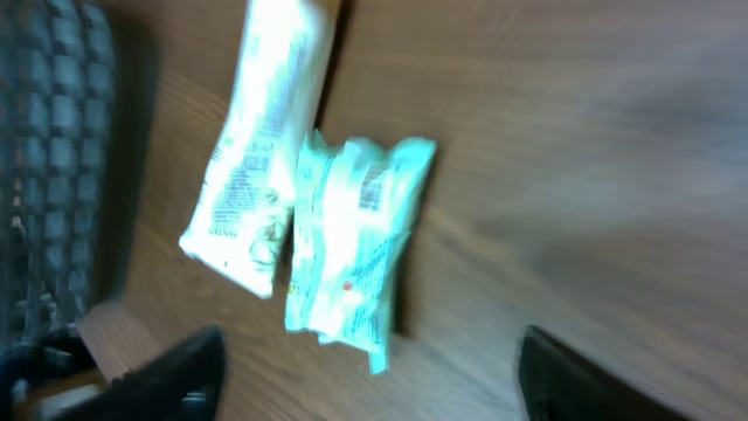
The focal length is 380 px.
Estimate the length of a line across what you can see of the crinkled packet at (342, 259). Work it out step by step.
Real span ≈ 11.9 cm
Edges: (325, 341), (369, 140)
Span in the image = sqrt((369 - 325)^2 + (341 - 140)^2) = 206 px
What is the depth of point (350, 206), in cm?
20.0
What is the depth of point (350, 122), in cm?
23.6
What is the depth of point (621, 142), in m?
0.155
